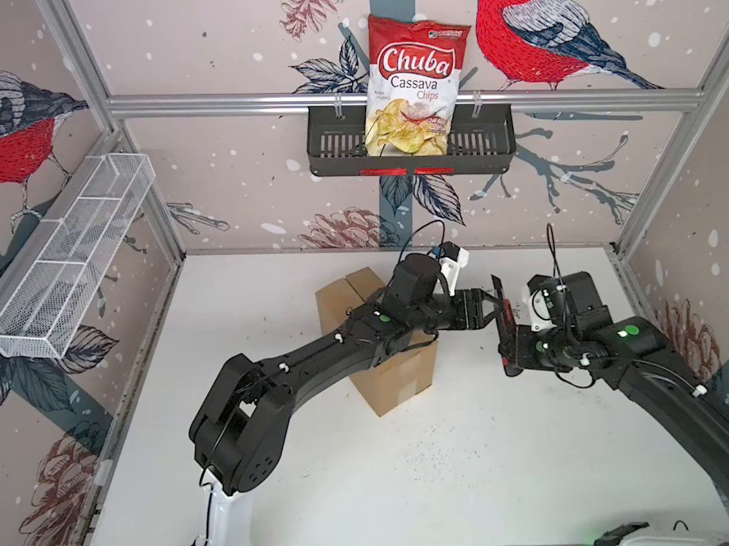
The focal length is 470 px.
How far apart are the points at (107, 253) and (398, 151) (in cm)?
54.9
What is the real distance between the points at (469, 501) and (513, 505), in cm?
7.6
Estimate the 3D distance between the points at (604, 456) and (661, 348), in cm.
45.8
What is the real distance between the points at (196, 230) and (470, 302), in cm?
80.1
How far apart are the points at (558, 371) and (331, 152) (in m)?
0.60
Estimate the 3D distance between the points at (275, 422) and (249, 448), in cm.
4.1
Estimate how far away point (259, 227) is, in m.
1.23
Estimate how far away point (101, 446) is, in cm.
94.8
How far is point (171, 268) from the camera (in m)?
1.27
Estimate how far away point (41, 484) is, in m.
0.78
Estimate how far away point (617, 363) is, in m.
0.54
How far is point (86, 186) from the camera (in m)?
0.85
